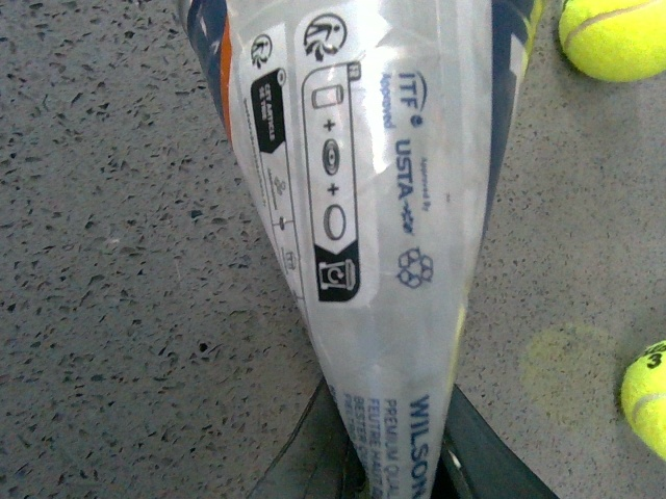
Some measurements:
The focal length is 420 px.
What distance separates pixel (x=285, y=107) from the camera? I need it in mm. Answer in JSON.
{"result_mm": 62}
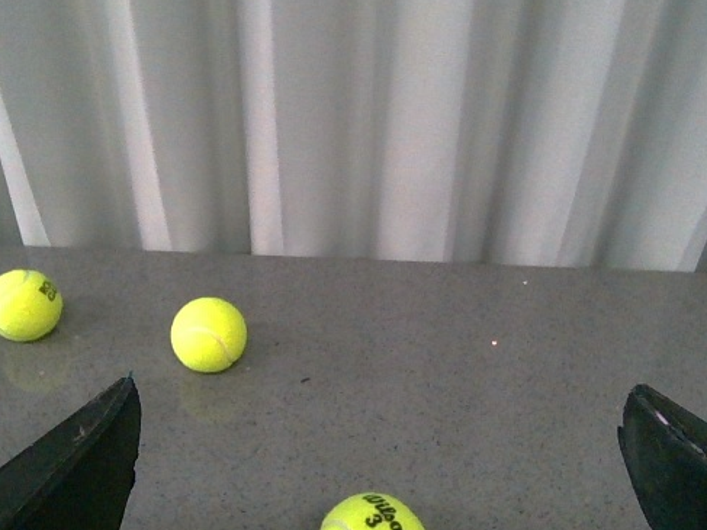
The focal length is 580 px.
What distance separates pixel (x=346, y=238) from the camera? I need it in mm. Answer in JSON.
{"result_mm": 734}
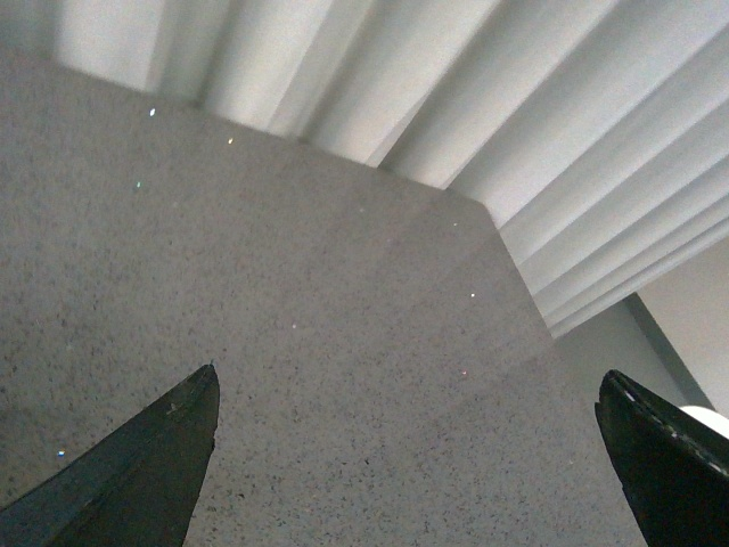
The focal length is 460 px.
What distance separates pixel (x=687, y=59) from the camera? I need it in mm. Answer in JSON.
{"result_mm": 582}
